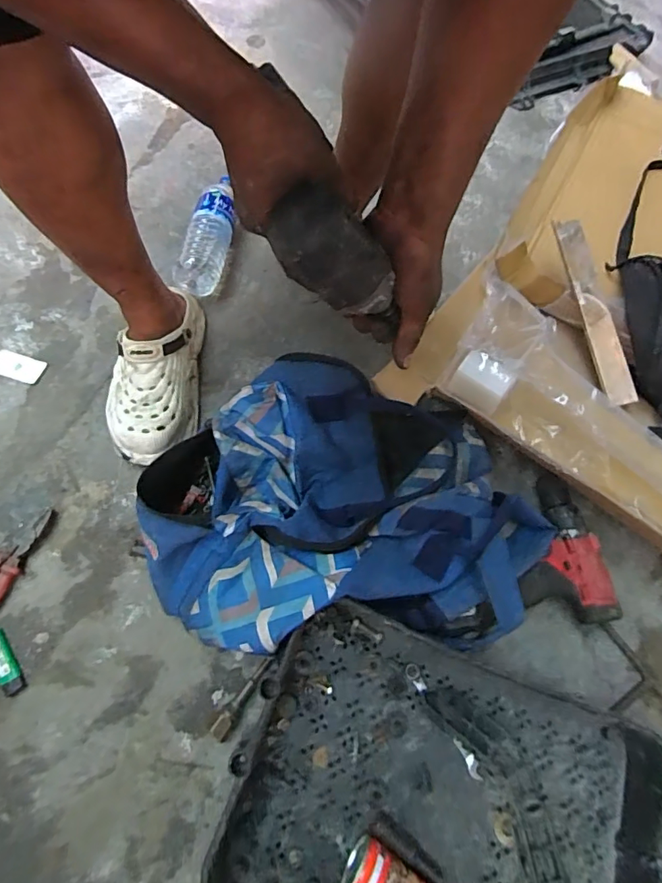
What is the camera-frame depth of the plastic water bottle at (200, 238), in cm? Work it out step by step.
Edges: (228, 178), (192, 295)
Physical span parallel to the image plane ≈ 22.1 cm
Span in the image = √((228 − 192)² + (295 − 178)²) = 122 px
Focal length ≈ 490 px
Distance = focal length × physical span / span in the image = 490 × 22.1 / 122 = 88.8 cm
